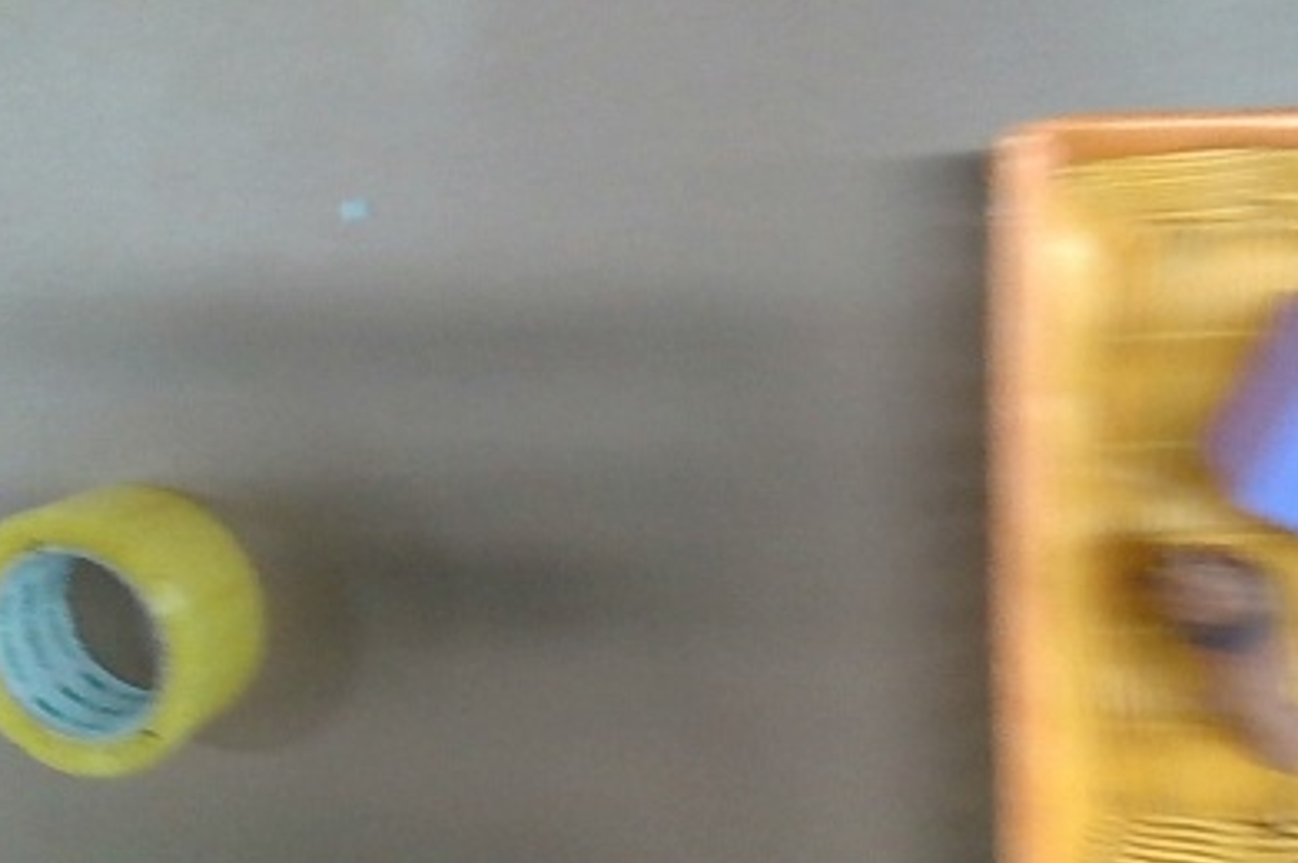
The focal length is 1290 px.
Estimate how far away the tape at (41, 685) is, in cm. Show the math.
Physical span ≈ 10.7 cm
Edges: (67, 502), (153, 760)
Span in the image = √((153 - 67)² + (760 - 502)²) = 272 px
Distance = focal length × physical span / span in the image = 1290 × 10.7 / 272 = 50.7 cm
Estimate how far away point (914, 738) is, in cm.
48.8
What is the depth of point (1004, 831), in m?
0.49
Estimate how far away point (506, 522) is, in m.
0.51
